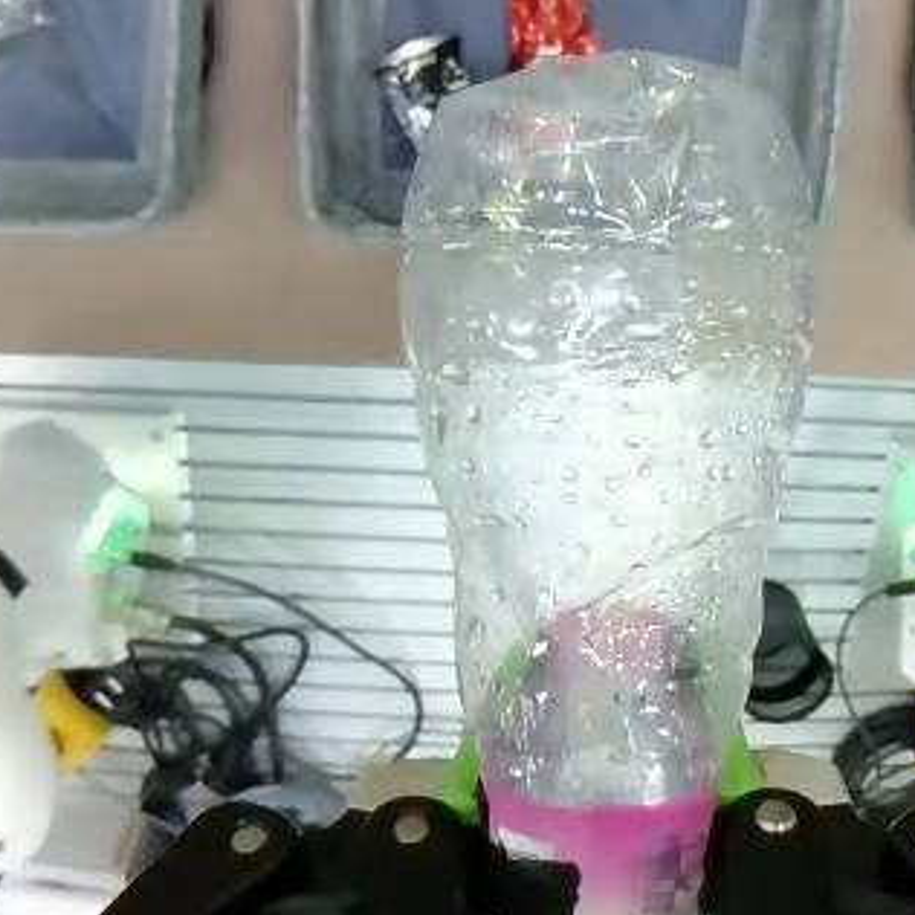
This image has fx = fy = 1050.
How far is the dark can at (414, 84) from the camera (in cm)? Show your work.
True size ≈ 5.4 cm
Opposite edges: (392, 112), (454, 36)
Size in pixels = √((454 − 392)² + (112 − 36)²) = 98 px
Distance from the camera = focal length × true size ÷ size in pixels = 1050 × 5.4 ÷ 98 = 57.9 cm
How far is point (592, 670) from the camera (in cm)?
10.4
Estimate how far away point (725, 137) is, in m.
0.102
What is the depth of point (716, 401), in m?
0.100
